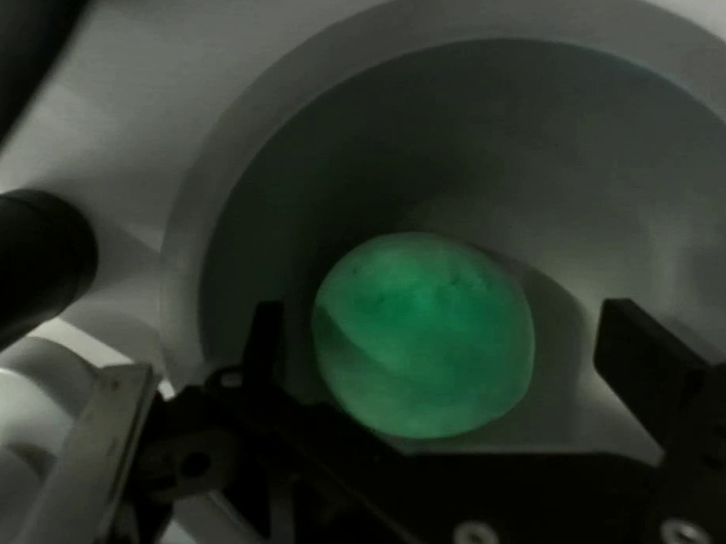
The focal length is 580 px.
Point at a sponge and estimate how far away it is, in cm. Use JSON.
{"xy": [424, 335], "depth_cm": 13.9}
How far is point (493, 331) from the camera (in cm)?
14.0
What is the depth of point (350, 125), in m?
0.14
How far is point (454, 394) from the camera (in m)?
0.14
